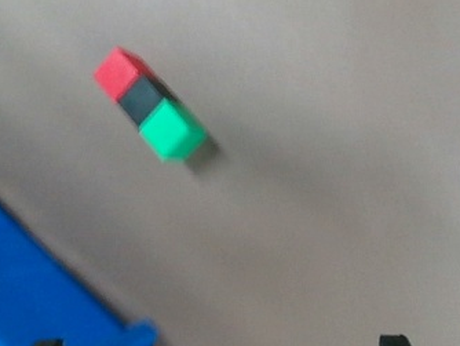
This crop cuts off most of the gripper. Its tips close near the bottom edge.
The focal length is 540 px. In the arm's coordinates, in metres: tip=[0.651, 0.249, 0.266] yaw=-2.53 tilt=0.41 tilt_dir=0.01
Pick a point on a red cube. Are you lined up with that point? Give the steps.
Red cube: pixel (124, 66)
Where the gripper would land: (358, 263)
Error right in the image ≈ -0.185 m
Error up in the image ≈ 0.164 m
Image right, in the arm's axes = (cos(yaw), sin(yaw)) = (cos(-2.53), sin(-2.53)) = (-0.819, -0.574)
Image up, in the arm's axes = (-sin(yaw), cos(yaw)) = (0.574, -0.819)
Move = error right × image right + error up × image up = -0.185 × (-0.819, -0.574) + 0.164 × (0.574, -0.819) = (0.246, -0.028) m
New position = tip + move = (0.651, 0.249) + (0.246, -0.028) = (0.897, 0.221) m
Length of the move = √(0.246² + (-0.028)²) = 0.248 m
Lined up (within 0.02 m)? 0.248 ≥ 0.02, so no
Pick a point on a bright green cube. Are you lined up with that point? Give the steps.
Bright green cube: pixel (170, 128)
Where the gripper would land: (358, 263)
Error right in the image ≈ -0.142 m
Error up in the image ≈ 0.108 m
Image right, in the arm's axes = (cos(yaw), sin(yaw)) = (cos(-2.53), sin(-2.53)) = (-0.819, -0.574)
Image up, in the arm's axes = (-sin(yaw), cos(yaw)) = (0.574, -0.819)
Move = error right × image right + error up × image up = -0.142 × (-0.819, -0.574) + 0.108 × (0.574, -0.819) = (0.178, -0.007) m
New position = tip + move = (0.651, 0.249) + (0.178, -0.007) = (0.829, 0.242) m
Length of the move = √(0.178² + (-0.007)²) = 0.178 m
Lined up (within 0.02 m)? 0.178 ≥ 0.02, so no
